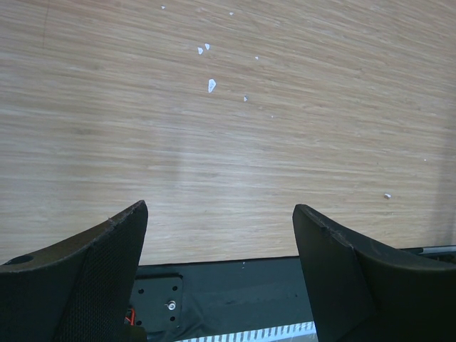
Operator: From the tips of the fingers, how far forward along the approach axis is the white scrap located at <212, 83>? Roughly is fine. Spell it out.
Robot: Twenty-two centimetres.
